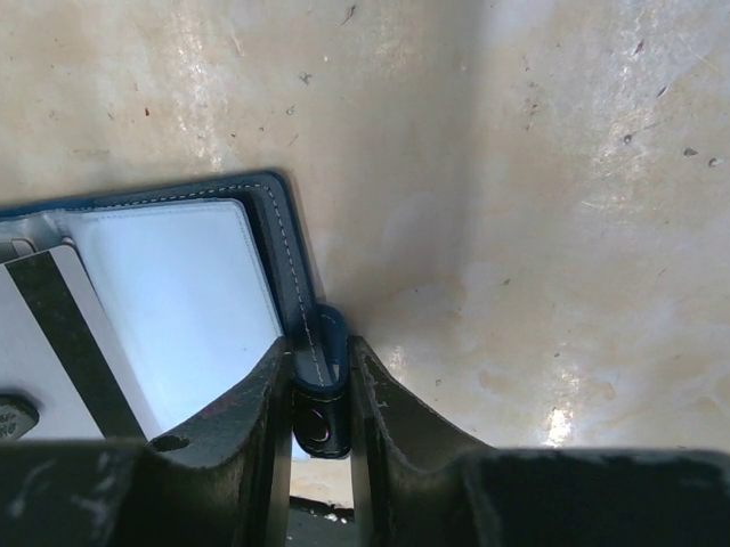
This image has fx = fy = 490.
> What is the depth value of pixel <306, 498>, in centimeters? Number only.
19.4
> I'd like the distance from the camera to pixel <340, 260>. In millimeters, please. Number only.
138
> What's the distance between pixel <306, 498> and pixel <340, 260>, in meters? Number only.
0.110
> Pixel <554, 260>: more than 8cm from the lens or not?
Yes.
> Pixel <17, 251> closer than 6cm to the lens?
No.
